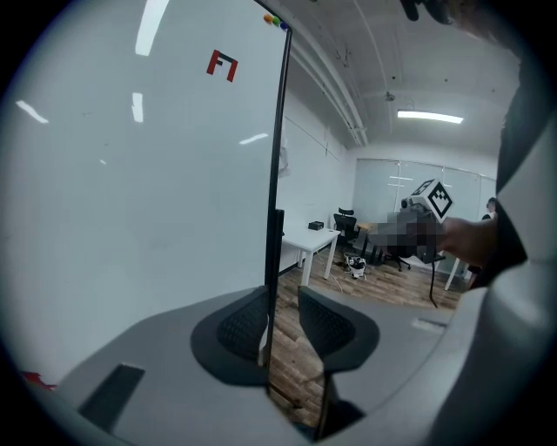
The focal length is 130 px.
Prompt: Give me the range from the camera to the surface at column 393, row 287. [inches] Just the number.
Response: 64.2

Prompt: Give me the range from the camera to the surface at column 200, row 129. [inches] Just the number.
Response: 5.6

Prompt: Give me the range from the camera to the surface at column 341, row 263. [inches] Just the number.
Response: 93.8

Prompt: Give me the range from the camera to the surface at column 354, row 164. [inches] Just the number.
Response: 119.7

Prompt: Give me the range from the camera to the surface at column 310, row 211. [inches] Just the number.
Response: 85.7

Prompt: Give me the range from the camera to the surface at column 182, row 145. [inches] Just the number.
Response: 5.2

